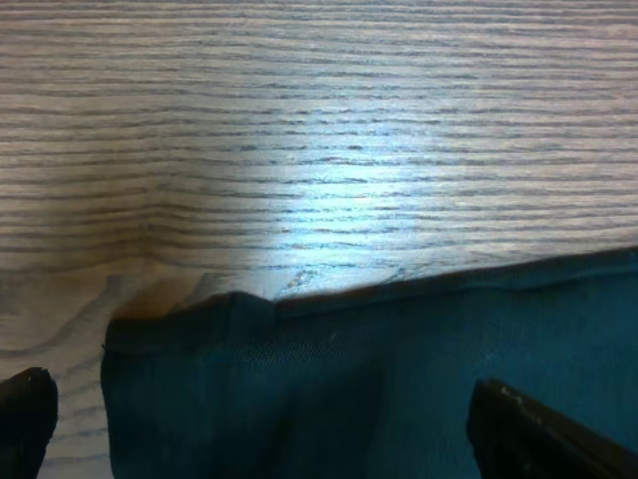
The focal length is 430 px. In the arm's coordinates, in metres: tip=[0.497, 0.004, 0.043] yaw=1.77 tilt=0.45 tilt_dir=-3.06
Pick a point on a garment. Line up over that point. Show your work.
Garment: pixel (307, 387)
Going straight down, the gripper lands at: (255, 343)
Offset right in the picture ~ 0.018 m
Offset up in the picture ~ -0.016 m
Picture right, in the arm's axes = (cos(yaw), sin(yaw)) = (cos(1.77), sin(1.77)) = (-0.198, 0.980)
Picture up, in the arm's axes = (-sin(yaw), cos(yaw)) = (-0.980, -0.198)
Move = offset right * picture right + offset up * picture up = 0.018 * (-0.198, 0.980) + (-0.016) * (-0.980, -0.198) = (0.012, 0.021) m
Goal = tip + move = (0.497, 0.004) + (0.012, 0.021) = (0.509, 0.025) m
Length of the move = sqrt(0.012**2 + 0.021**2) = 0.024 m
Lined up to begin with (within 0.02 m)? 0.024 >= 0.02, so no
